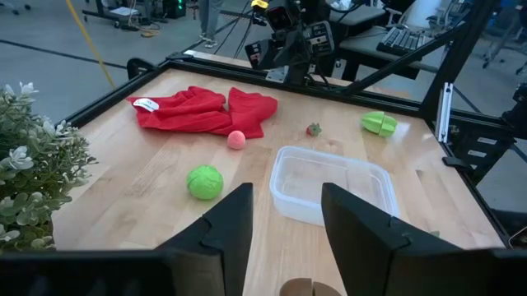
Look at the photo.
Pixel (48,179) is 14.1 centimeters above the table.
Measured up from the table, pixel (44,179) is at 14.4 centimeters.
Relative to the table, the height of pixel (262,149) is 0.0 centimeters.
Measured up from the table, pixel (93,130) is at 0.0 centimeters.
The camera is 29.9 centimeters above the table.
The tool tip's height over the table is 22.0 centimeters.
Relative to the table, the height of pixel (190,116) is 2.4 centimeters.
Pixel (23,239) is 13.0 centimeters above the table.
